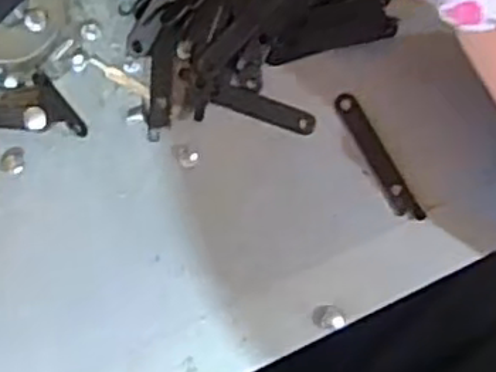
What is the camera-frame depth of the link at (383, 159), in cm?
31.5
